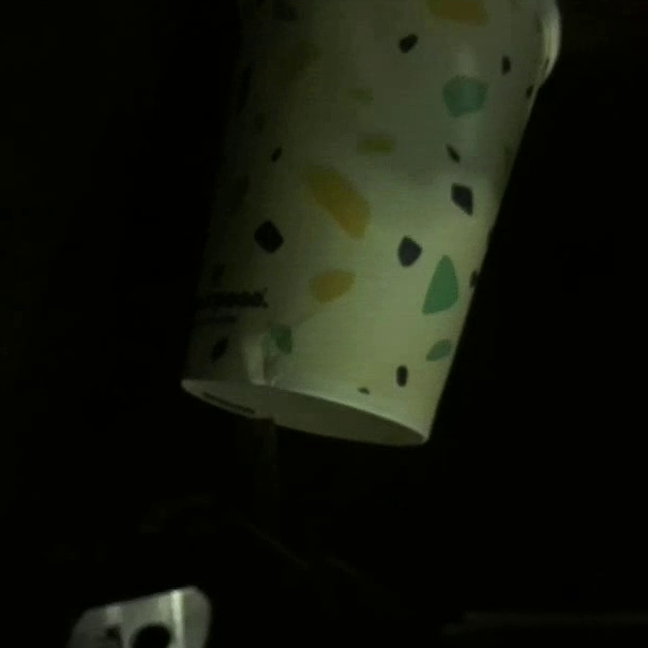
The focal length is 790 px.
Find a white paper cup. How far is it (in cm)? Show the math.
Position in the image: (398, 38)
Endpoints: (223, 164), (499, 205)
Apparent size = √((499 - 223)² + (205 - 164)²) = 279 px
True size ≈ 6.5 cm
Depth = focal length · true size / apparent size = 790 · 6.5 / 279 = 18.4 cm
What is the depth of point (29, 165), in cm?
19.6
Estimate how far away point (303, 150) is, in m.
0.17
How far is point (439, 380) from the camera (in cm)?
18.2
